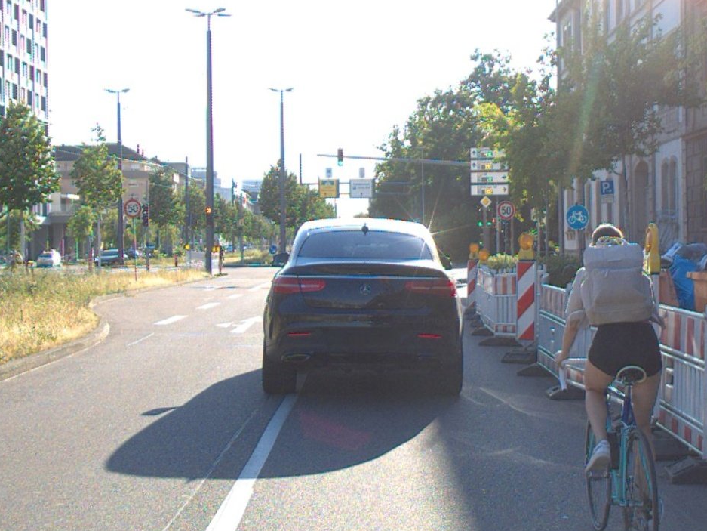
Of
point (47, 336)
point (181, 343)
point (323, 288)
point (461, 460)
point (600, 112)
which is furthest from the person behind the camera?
point (600, 112)

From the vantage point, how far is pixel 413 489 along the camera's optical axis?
7742mm

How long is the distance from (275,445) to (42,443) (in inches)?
68.5

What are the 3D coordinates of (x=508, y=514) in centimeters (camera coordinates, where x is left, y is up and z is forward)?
(-89, -135, 692)

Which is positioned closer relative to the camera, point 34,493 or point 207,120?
point 34,493

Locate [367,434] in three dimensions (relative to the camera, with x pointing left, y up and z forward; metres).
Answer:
(-0.11, -1.29, 9.79)

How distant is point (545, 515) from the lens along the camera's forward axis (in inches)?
270

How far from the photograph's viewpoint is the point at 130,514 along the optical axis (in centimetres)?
695

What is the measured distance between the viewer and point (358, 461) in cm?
859

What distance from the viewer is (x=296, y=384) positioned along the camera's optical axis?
12452 millimetres

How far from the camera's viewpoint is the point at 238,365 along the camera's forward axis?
1511 cm

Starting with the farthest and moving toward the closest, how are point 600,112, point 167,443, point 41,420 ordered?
point 600,112 > point 41,420 > point 167,443

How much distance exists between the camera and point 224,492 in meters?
7.54

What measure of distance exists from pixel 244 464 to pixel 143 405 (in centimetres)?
310

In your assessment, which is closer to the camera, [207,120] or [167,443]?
[167,443]

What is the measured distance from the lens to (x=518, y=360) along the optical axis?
1601cm

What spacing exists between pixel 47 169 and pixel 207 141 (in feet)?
75.7

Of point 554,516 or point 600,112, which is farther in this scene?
point 600,112

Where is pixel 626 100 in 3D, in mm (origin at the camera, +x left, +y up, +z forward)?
(-6229, 3601, 27397)

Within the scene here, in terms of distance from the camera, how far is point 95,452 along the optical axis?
8.99m

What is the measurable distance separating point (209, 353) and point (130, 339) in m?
2.85

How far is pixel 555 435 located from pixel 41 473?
3.98m

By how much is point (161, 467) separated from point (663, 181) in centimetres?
3387
